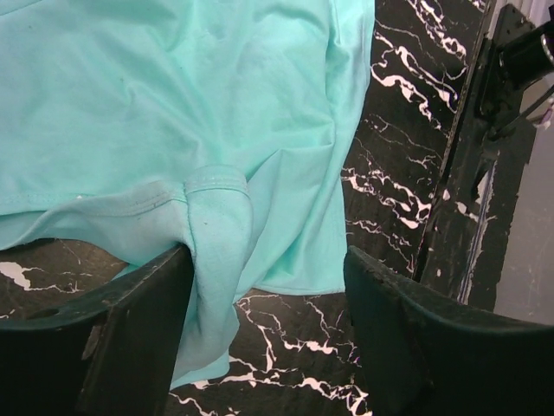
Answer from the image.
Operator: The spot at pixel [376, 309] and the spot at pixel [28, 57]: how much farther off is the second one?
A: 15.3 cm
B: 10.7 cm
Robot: A: 15.3 cm
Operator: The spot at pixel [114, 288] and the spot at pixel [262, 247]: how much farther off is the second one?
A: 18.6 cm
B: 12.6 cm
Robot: A: 18.6 cm
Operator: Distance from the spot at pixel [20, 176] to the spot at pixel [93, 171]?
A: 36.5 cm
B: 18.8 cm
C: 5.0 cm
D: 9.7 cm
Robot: C: 5.0 cm
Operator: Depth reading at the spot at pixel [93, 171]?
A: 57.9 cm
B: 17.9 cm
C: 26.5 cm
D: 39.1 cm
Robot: C: 26.5 cm
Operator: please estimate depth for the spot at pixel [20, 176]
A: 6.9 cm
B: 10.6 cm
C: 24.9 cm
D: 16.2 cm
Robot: C: 24.9 cm
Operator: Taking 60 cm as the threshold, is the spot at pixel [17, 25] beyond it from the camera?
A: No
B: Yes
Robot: A: No
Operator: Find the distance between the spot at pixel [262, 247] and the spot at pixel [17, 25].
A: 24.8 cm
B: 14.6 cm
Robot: A: 24.8 cm
